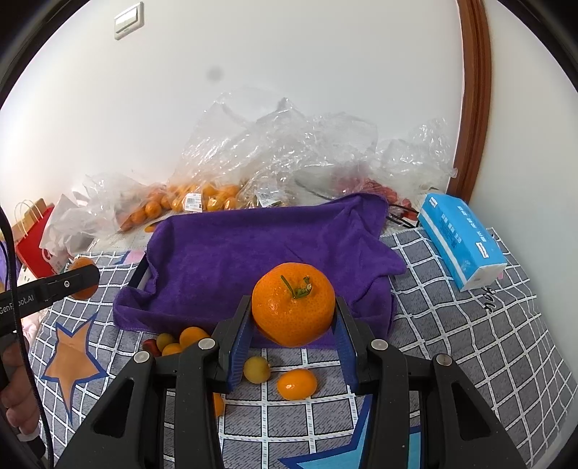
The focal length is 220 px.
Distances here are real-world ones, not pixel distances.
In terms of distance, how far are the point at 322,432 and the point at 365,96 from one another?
1.766ft

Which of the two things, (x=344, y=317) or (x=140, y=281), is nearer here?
(x=344, y=317)

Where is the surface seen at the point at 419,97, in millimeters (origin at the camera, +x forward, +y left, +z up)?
(353, -281, 329)

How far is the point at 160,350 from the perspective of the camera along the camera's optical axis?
200 millimetres

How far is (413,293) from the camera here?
25.2cm

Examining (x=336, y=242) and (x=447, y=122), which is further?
(x=447, y=122)

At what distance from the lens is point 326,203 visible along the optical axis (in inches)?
14.47

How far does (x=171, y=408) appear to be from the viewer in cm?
15.8

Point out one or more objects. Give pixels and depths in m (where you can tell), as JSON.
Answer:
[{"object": "kumquat", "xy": [297, 384], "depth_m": 0.168}, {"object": "red paper bag", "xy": [31, 235]}, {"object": "purple towel", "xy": [253, 253], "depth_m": 0.325}]

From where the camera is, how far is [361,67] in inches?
12.82

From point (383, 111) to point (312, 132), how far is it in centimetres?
26.3

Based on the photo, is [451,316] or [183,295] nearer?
[451,316]

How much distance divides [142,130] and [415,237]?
0.611m

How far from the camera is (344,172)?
0.334 m

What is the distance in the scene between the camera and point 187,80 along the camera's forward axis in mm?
329

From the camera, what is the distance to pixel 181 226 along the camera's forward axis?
0.356 meters

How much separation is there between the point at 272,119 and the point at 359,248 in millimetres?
290

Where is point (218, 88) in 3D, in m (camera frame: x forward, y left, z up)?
(0.353, 0.151, 0.319)
